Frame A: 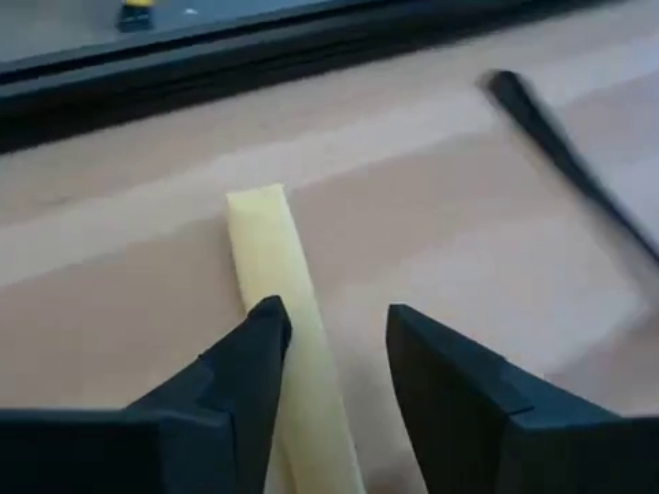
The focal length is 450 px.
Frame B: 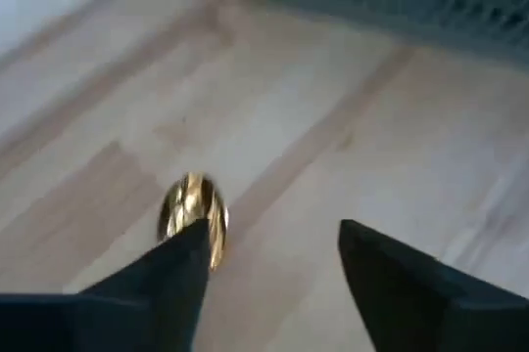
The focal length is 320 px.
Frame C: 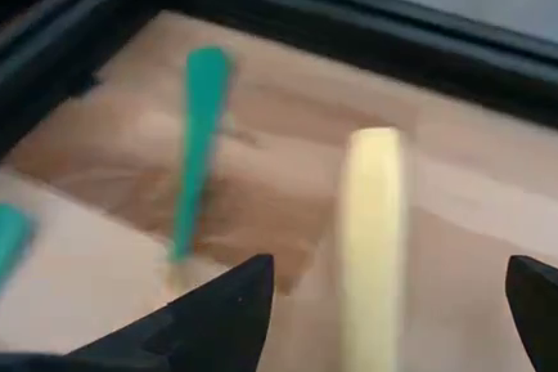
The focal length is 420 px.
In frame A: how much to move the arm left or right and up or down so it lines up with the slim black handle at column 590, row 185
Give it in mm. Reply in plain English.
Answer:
To aim the arm at the slim black handle at column 590, row 185, jog it 104 mm right and 22 mm up.
